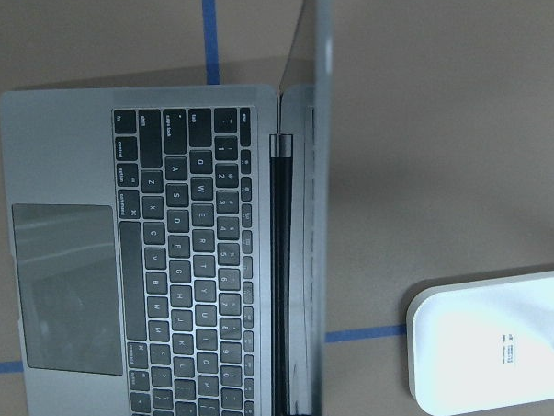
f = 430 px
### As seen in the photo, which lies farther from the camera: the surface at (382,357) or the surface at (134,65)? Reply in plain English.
The surface at (382,357) sits farther back.

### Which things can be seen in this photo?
An open laptop, a white object with rounded corners, and blue lines on a greyish-brown surface.

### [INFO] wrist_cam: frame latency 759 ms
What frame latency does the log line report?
The log line reports a frame latency of 759 ms.

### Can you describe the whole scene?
An open grey laptop with black keys and a large trackpad lies on the left, turned sideways, with its screen standing up so that it is seen nearly edge-on. A white object with rounded corners and small printed marks sits at the lower right. The greyish-brown surface beneath them has blue lines on it.

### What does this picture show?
It shows an open grey laptop seen from above, with a white rounded object beside it on a surface marked with blue lines.

